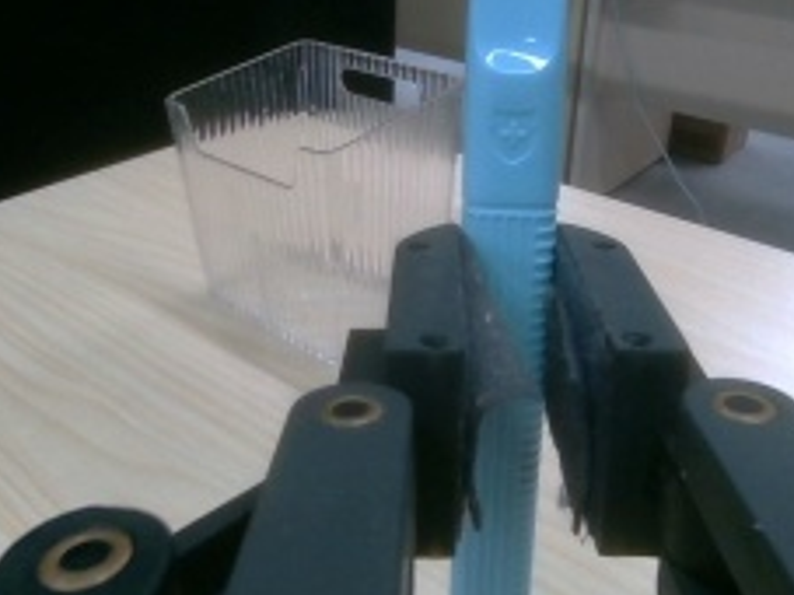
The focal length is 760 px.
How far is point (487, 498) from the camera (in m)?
0.094
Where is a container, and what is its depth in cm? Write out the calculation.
Location: (264, 127)
Endpoints: (300, 346), (318, 42)
Span in the image = √((318 - 300)² + (346 - 42)²) = 305 px
Actual span ≈ 15.9 cm
Distance from the camera = focal length · actual span / span in the image = 760 · 15.9 / 305 = 39.6 cm
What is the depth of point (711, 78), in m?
1.559
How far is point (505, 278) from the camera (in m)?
0.086
